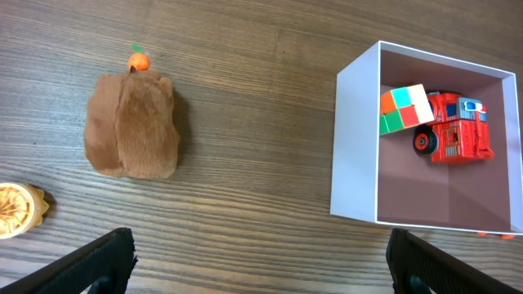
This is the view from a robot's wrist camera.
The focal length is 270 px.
(1) Where should a robot be, left or right of the brown plush toy, to push it away from the side edge of the picture it's nearest?
A: right B: left
Solution: B
(2) If you number the objects in this photo along a horizontal line so that the coloured cube seen at x=405, y=110 gets a larger number than the brown plush toy, do you start counting from the left or right?
A: right B: left
Solution: B
(3) Is it correct to say that the brown plush toy sits nearer to the camera than the coloured cube seen at x=405, y=110?
A: no B: yes
Solution: B
(4) Suppose a radar at the camera lens pinged once. Would the echo off the coloured cube seen at x=405, y=110 arrive before the echo off the brown plush toy?
A: yes B: no
Solution: B
